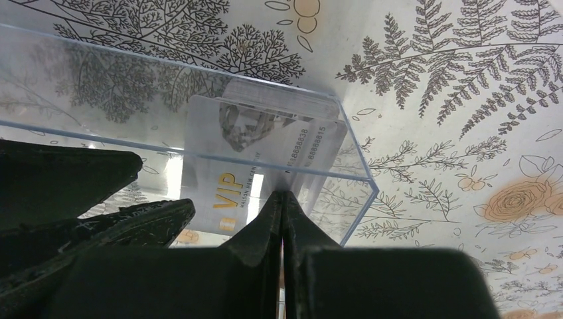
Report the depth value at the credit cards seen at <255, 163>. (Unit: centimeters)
13.5 cm
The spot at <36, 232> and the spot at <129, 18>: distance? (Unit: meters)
0.090 m
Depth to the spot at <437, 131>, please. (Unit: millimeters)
158 mm
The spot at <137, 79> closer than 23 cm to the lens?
yep
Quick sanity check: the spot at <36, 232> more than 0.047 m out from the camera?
yep
